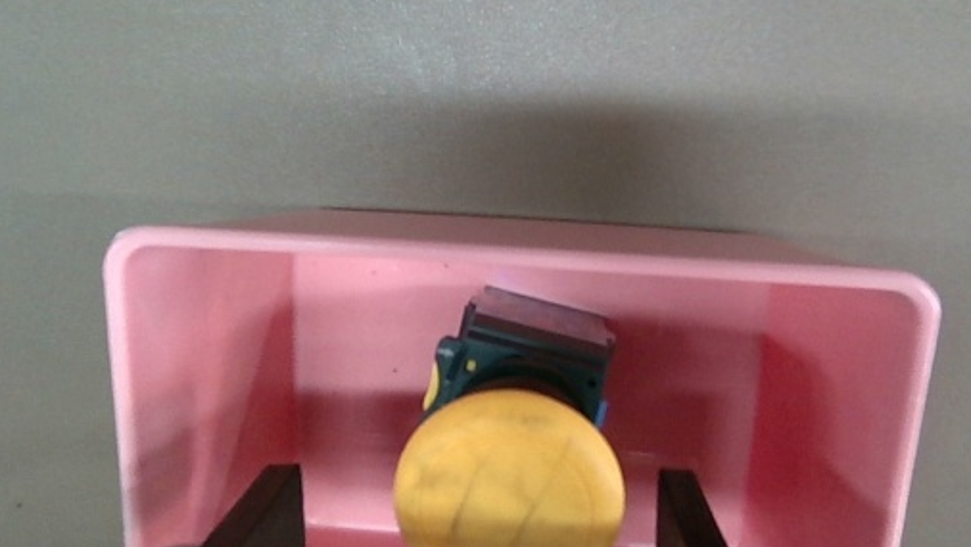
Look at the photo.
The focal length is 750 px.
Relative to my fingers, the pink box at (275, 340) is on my left.
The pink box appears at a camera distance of nineteen centimetres.
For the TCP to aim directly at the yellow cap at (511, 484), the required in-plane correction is one centimetre right and two centimetres up.
